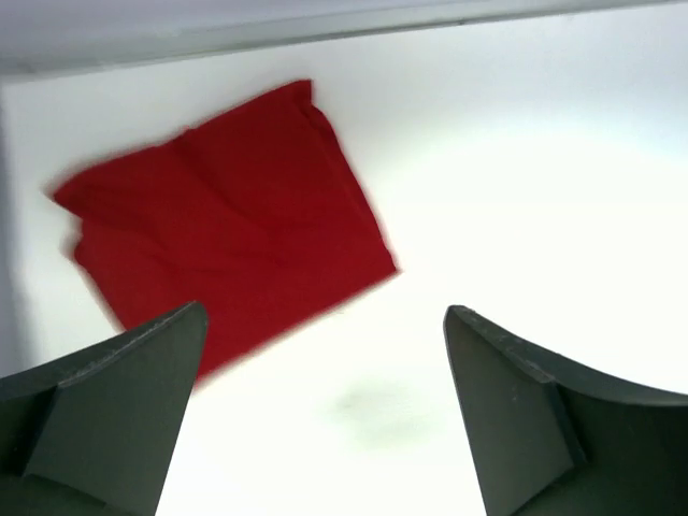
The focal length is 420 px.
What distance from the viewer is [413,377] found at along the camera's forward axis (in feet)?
1.38

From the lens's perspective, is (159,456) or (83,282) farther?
(83,282)

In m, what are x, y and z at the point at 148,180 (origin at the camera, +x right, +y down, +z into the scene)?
(-0.183, -0.082, 0.401)

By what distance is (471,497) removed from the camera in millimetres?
419

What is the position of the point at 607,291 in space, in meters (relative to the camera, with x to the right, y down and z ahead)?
(0.292, 0.029, 0.452)

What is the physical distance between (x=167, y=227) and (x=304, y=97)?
0.19m

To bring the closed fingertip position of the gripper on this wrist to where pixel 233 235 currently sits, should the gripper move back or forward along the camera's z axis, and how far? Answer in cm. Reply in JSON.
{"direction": "forward", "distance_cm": 25.8}

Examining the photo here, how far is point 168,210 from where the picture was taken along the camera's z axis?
401 mm

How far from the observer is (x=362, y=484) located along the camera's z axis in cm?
40.7

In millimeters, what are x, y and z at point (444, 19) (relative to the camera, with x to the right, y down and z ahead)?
(116, -270, 458)

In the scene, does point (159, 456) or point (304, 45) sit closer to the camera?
point (159, 456)

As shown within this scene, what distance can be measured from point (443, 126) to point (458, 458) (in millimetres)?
343

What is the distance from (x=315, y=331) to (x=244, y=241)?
4.40 inches

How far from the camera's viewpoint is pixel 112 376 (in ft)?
0.29

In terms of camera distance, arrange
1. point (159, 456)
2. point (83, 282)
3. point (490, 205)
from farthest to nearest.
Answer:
point (490, 205)
point (83, 282)
point (159, 456)

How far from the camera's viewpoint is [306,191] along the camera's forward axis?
0.42 m

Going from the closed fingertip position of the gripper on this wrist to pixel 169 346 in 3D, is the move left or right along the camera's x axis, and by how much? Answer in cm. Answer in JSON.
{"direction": "left", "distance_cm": 4.3}

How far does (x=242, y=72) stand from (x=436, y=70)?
20.6 cm

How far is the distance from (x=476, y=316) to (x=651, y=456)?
71 millimetres

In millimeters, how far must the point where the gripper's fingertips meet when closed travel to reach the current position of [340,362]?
275

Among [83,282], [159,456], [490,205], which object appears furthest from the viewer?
[490,205]

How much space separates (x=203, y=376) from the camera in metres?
0.40

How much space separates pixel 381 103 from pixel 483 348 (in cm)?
38.1

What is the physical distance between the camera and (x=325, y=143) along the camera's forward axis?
16.71 inches

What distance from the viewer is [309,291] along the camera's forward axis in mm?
413

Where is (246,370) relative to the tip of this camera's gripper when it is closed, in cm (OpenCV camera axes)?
(-8.4, 8.4, 25.3)
